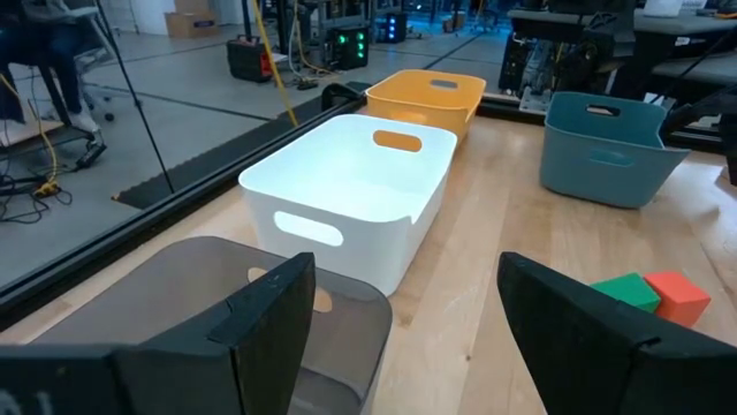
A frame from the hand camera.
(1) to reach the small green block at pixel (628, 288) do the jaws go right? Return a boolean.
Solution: True
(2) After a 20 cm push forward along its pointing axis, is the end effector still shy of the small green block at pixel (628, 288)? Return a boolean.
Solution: False
